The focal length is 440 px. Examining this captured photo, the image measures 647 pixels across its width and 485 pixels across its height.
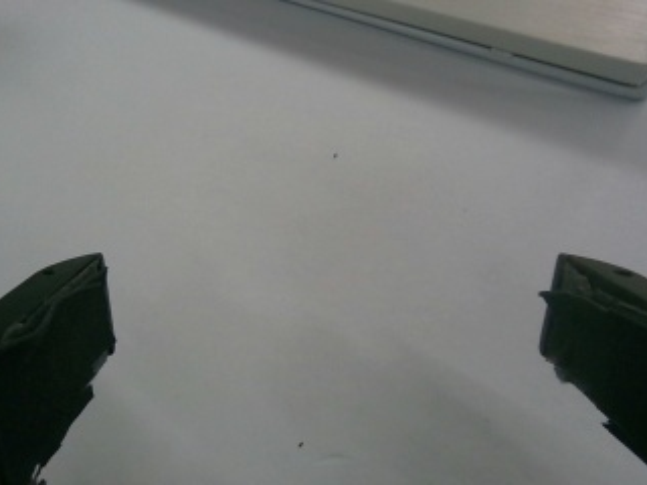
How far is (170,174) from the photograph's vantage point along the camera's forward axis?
0.184 meters

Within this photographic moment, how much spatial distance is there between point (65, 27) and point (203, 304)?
226 mm

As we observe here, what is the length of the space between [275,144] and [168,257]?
6.8cm

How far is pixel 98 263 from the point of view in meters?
0.083

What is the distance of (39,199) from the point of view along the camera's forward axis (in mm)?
181

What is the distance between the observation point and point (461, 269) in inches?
5.94

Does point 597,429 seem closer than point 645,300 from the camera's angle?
No

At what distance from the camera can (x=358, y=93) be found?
20.5 cm

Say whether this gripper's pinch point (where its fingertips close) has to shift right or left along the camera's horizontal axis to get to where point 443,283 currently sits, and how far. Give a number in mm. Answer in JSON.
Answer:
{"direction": "right", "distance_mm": 40}

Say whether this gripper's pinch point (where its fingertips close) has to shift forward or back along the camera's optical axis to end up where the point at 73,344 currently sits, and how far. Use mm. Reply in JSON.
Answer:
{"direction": "back", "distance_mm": 41}

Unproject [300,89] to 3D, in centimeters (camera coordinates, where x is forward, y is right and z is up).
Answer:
(20.9, -1.1, 7.3)

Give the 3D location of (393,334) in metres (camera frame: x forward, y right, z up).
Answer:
(0.139, 0.021, -0.029)

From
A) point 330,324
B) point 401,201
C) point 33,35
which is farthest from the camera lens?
point 33,35

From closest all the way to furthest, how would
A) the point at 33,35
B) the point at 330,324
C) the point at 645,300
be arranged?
the point at 645,300 < the point at 330,324 < the point at 33,35

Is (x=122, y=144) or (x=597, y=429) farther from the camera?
(x=122, y=144)

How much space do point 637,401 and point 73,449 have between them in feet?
0.454

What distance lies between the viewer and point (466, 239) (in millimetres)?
157

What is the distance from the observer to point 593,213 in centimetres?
16.1

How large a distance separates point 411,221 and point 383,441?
0.076m

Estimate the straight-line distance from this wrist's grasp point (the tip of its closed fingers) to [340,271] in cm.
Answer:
4.1

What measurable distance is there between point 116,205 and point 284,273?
0.080m

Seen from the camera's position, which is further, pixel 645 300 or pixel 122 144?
pixel 122 144

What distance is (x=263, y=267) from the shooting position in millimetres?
155

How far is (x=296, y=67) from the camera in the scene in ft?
0.720

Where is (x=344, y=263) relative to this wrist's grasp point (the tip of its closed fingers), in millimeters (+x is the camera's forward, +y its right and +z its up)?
(42, 8, -1)

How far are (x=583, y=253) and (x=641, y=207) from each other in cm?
3.1

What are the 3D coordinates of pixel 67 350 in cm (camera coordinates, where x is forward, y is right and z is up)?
(7.0, -4.3, -1.8)
